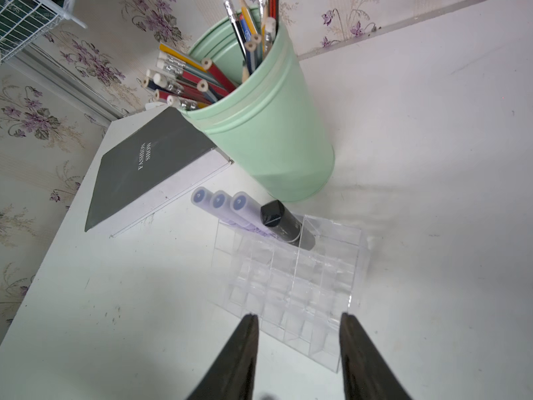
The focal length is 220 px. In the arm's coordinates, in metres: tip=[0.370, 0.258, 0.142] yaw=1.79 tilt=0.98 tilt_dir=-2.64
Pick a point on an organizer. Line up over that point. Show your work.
Organizer: at (282, 282)
Spot straight below the gripper: (352, 322)
Gap right in the image ≈ -0.070 m
Gap up in the image ≈ 0.035 m
Image right, in the arm's axes = (cos(yaw), sin(yaw)) = (cos(1.79), sin(1.79)) = (-0.217, 0.976)
Image up, in the arm's axes = (-sin(yaw), cos(yaw)) = (-0.976, -0.217)
Move = gap right × image right + gap up × image up = -0.070 × (-0.217, 0.976) + 0.035 × (-0.976, -0.217) = (-0.019, -0.076) m
Target = tip + move = (0.370, 0.258) + (-0.019, -0.076) = (0.351, 0.182) m
Length of the move = √((-0.019)² + (-0.076)²) = 0.078 m
Lined up before the move (within 0.02 m)? 0.078 ≥ 0.02, so no
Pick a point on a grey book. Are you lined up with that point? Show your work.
Grey book: at (167, 157)
Spot straight below the gripper: (352, 322)
Gap right in the image ≈ -0.259 m
Gap up in the image ≈ 0.212 m
Image right, in the arm's axes = (cos(yaw), sin(yaw)) = (cos(1.79), sin(1.79)) = (-0.217, 0.976)
Image up, in the arm's axes = (-sin(yaw), cos(yaw)) = (-0.976, -0.217)
Move = gap right × image right + gap up × image up = -0.259 × (-0.217, 0.976) + 0.212 × (-0.976, -0.217) = (-0.151, -0.299) m
Target = tip + move = (0.370, 0.258) + (-0.151, -0.299) = (0.219, -0.041) m
Length of the move = √((-0.151)² + (-0.299)²) = 0.335 m
Lined up (within 0.02 m)? 0.335 ≥ 0.02, so no
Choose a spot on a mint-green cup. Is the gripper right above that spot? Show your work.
Mint-green cup: at (264, 124)
Spot straight below the gripper: (352, 322)
Gap right in the image ≈ -0.033 m
Gap up in the image ≈ 0.128 m
Image right, in the arm's axes = (cos(yaw), sin(yaw)) = (cos(1.79), sin(1.79)) = (-0.217, 0.976)
Image up, in the arm's axes = (-sin(yaw), cos(yaw)) = (-0.976, -0.217)
Move = gap right × image right + gap up × image up = -0.033 × (-0.217, 0.976) + 0.128 × (-0.976, -0.217) = (-0.118, -0.060) m
Target = tip + move = (0.370, 0.258) + (-0.118, -0.060) = (0.252, 0.198) m
Length of the move = √((-0.118)² + (-0.060)²) = 0.132 m
Lined up (within 0.02 m)? 0.132 ≥ 0.02, so no
